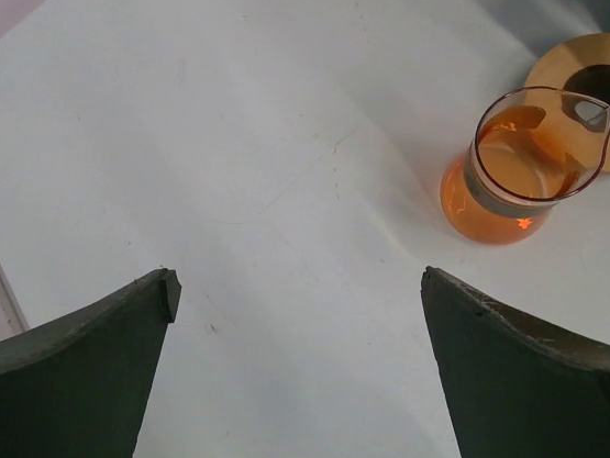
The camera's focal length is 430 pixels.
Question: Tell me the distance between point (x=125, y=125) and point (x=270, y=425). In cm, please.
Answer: 34.1

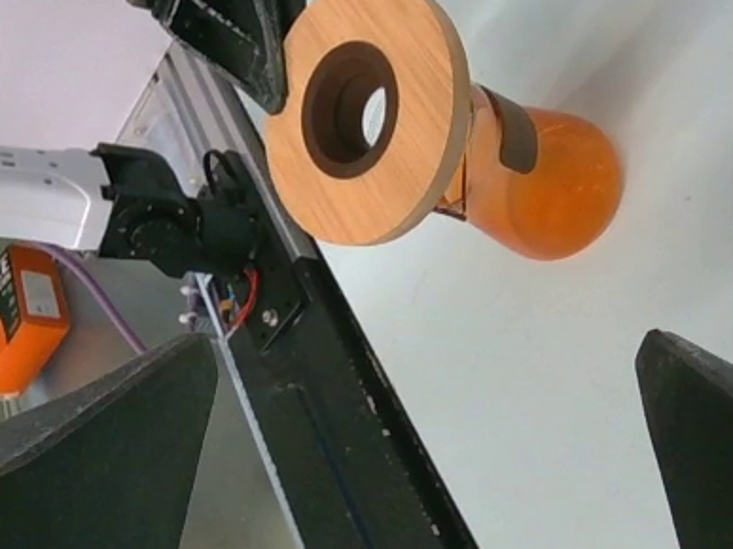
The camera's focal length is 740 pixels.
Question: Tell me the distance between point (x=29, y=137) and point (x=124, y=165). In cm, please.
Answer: 37.1

